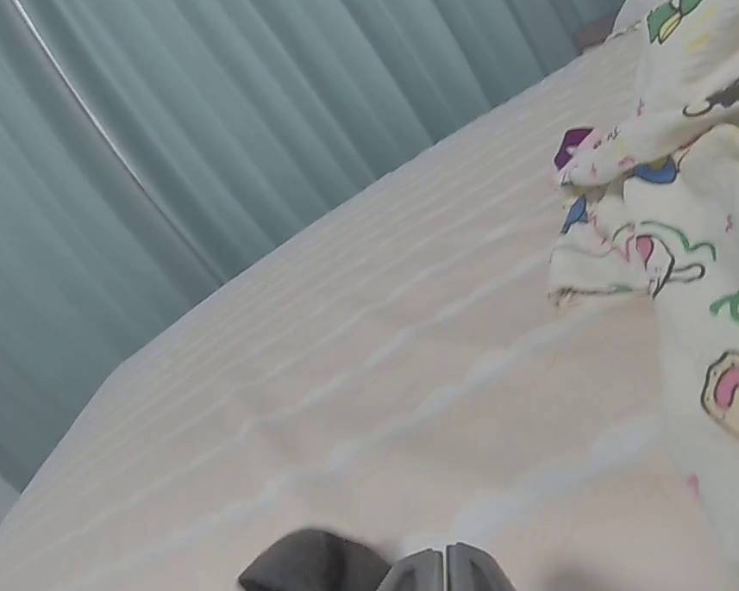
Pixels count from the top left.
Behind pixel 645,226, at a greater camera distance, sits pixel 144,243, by 128.4 cm.
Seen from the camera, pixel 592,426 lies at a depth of 14.3 cm.
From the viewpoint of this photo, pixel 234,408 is 37.3 cm away.
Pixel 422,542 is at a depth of 15.1 cm.
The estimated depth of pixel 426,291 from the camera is 33.0 cm.
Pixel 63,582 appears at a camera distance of 31.0 cm.
